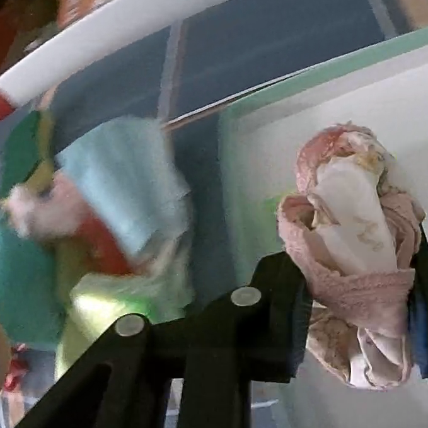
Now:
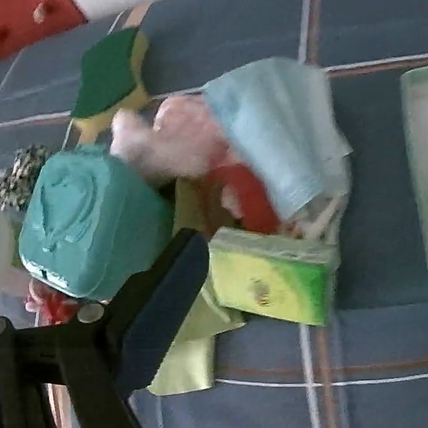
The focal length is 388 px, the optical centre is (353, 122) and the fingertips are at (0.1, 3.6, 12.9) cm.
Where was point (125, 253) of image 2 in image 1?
[25, 301]
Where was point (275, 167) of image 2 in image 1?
[115, 216]
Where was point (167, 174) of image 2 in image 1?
[52, 235]
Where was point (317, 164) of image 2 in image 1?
[152, 208]
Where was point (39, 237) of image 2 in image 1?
out of view
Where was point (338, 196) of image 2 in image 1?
[177, 234]
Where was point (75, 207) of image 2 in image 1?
out of view
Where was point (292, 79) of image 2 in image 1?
[131, 135]
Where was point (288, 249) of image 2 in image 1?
[128, 286]
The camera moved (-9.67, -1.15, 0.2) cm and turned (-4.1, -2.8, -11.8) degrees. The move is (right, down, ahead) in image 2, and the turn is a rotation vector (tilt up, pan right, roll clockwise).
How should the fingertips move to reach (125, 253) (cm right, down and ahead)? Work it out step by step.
In image 1: (25, 301)
Lens distortion: too large to triangulate
Depth by eye ≈ 16.9 cm
Right of the camera ≈ -11.9 cm
Down from the camera ≈ 6.8 cm
From the fingertips = (right, down, depth) − fingertips = (-11.9, 6.8, 16.9) − (0.1, 3.6, 12.9) = (-12.0, 3.2, 4.0) cm
Between the fingers? no
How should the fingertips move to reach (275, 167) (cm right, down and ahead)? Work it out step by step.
In image 1: (115, 216)
Lens distortion: too large to triangulate
Depth by eye ≈ 20.3 cm
Right of the camera = (x − centre x) × depth ÷ focal length = (275 − 353) × 20.3 ÷ 388 = -4.1 cm
Down from the camera = (y − centre y) × depth ÷ focal length = (167 − 122) × 20.3 ÷ 388 = 2.4 cm
From the fingertips = (right, down, depth) − fingertips = (-4.1, 2.4, 20.3) − (0.1, 3.6, 12.9) = (-4.2, -1.2, 7.4) cm
Between the fingers? no
